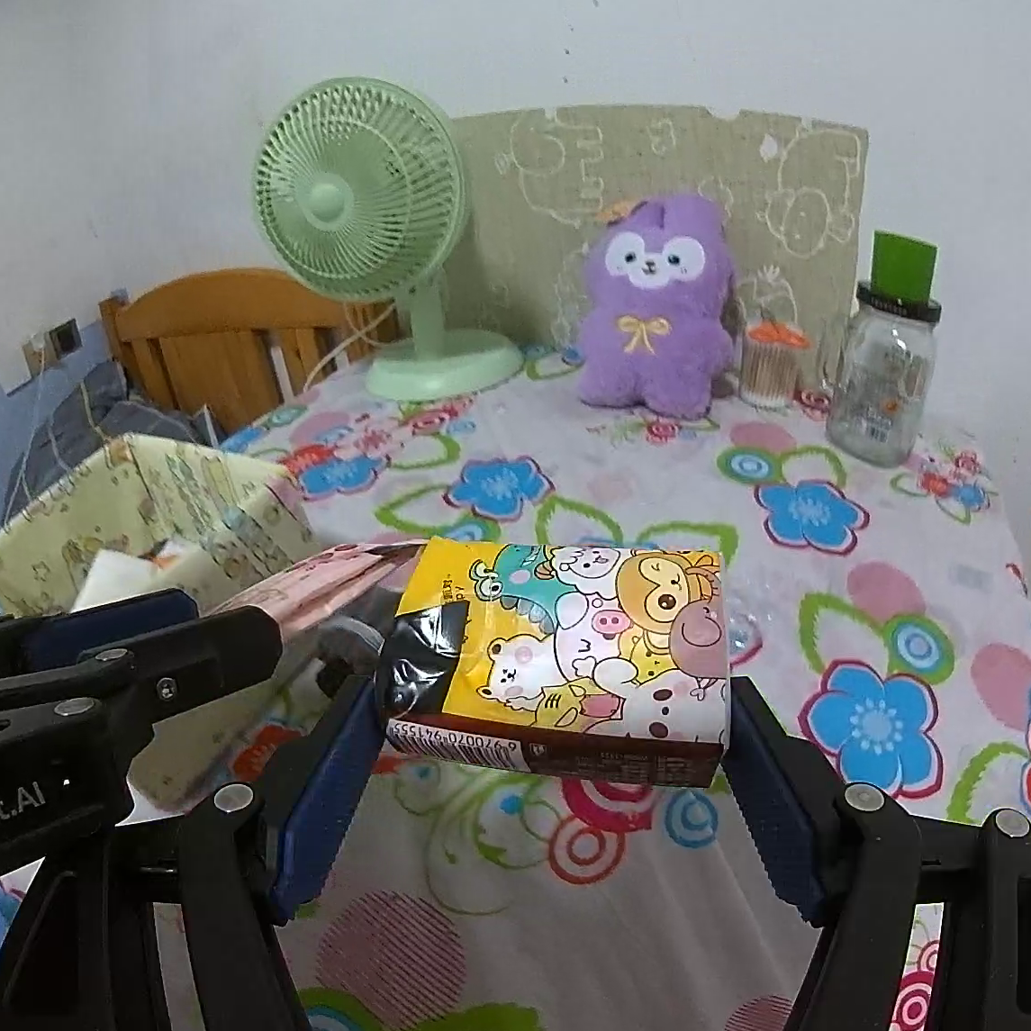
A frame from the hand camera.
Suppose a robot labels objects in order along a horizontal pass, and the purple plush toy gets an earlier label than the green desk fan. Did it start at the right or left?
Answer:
right
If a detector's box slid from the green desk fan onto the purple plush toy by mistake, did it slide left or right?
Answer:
right
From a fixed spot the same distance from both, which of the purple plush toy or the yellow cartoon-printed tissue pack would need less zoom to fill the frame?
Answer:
the purple plush toy
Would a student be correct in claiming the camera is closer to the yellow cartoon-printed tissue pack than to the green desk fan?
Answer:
yes
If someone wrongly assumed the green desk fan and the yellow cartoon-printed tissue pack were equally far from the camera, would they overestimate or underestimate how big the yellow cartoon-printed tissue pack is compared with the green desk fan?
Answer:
overestimate
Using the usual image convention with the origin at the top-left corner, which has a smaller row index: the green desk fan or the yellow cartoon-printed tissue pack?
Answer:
the green desk fan
